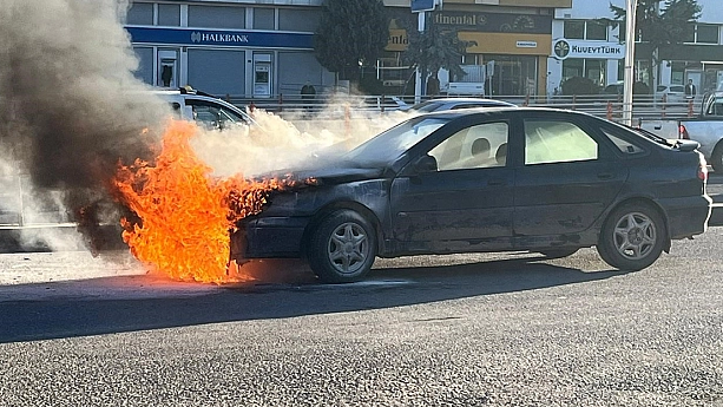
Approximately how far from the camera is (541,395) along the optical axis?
19.4ft

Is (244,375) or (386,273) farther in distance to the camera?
(386,273)

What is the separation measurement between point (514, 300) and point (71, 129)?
4.20 metres

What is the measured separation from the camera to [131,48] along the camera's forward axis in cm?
1047

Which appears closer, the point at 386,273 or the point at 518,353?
the point at 518,353

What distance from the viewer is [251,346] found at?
23.1 feet

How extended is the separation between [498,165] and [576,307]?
6.36ft

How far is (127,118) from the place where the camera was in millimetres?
9749

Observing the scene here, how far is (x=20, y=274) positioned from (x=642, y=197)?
19.3 feet

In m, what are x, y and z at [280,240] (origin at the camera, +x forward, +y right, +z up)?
(9.22, -0.70, -0.31)

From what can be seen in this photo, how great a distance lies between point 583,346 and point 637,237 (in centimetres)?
339

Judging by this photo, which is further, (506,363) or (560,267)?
(560,267)

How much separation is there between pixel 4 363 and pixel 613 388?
3619 mm

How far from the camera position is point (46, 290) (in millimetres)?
9081

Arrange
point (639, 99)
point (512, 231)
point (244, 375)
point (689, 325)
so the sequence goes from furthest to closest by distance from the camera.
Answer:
point (639, 99)
point (512, 231)
point (689, 325)
point (244, 375)

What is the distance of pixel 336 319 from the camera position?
7.94m

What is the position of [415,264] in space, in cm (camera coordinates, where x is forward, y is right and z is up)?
(1075, 54, -61)

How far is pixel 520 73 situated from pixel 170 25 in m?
19.4

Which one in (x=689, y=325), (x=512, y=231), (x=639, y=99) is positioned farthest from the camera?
(x=639, y=99)

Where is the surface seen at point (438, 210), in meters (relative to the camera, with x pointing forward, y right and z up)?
(9.64, 0.69, -0.06)

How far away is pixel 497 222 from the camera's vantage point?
32.2ft

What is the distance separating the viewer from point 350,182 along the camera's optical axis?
9.46 meters

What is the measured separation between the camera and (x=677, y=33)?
57.4m
